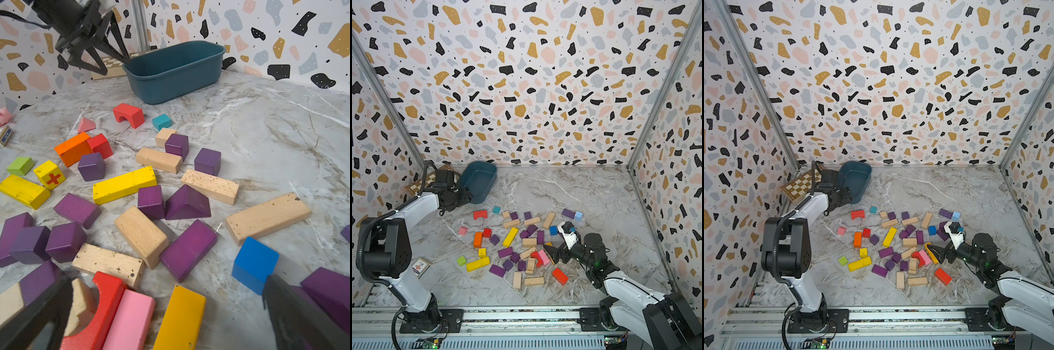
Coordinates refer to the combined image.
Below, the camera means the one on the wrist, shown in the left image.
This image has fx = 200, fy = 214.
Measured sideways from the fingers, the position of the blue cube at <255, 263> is 7.4 cm to the right.
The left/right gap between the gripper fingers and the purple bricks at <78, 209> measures 12.3 cm to the left.
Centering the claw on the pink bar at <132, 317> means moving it 3.2 cm to the left and 8.8 cm down.
